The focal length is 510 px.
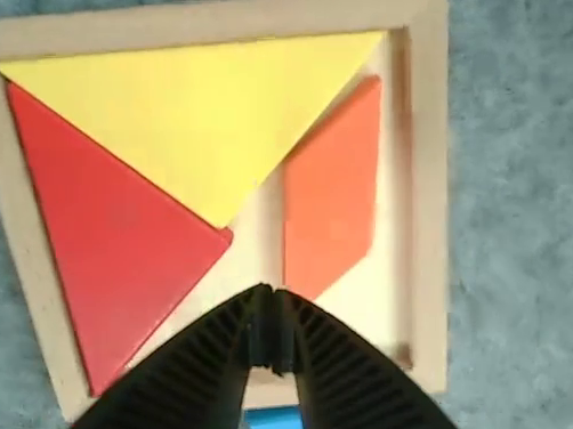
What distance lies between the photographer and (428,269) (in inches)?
6.04

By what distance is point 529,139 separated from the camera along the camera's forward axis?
146mm

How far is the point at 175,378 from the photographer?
0.306 ft

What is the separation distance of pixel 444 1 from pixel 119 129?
0.087m

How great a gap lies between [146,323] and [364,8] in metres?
0.106

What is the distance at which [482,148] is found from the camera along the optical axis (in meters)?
0.147

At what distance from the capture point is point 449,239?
156 mm

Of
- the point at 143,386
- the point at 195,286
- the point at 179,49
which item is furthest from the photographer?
the point at 195,286

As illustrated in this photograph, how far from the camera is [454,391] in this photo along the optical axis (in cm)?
17.7

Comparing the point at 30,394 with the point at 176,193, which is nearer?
the point at 176,193

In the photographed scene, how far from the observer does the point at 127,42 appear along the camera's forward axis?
0.126 meters

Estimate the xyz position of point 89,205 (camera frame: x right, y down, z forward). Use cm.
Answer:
(-5.3, -0.2, 14.1)

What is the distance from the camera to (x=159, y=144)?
13.4 centimetres

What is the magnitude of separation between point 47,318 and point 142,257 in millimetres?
35

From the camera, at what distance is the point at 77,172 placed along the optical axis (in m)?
0.137

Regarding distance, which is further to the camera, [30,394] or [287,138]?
[30,394]

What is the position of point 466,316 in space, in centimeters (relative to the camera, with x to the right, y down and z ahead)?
(5.9, 3.3, 16.6)

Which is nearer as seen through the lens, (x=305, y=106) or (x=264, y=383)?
(x=305, y=106)

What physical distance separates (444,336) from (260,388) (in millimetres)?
60

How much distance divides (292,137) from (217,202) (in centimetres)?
2.7

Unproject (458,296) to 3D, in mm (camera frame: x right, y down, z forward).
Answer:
(55, 26, 164)

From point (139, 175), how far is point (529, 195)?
113 mm

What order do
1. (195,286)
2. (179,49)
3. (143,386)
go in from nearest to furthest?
(143,386) < (179,49) < (195,286)
